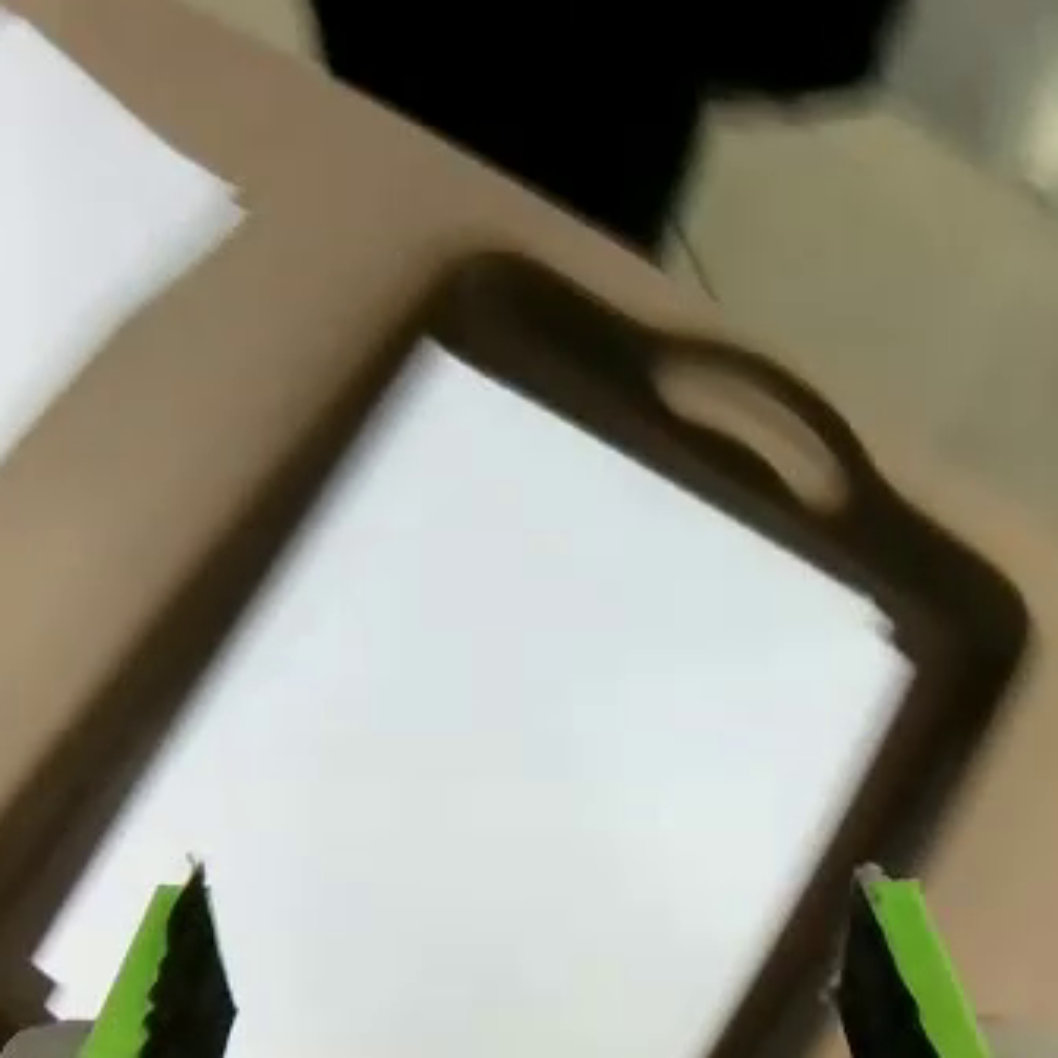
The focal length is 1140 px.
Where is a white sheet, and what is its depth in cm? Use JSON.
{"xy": [511, 773], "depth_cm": 42.2}
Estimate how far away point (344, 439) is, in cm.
45.0
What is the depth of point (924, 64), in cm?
165.9
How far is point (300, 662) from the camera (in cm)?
43.0
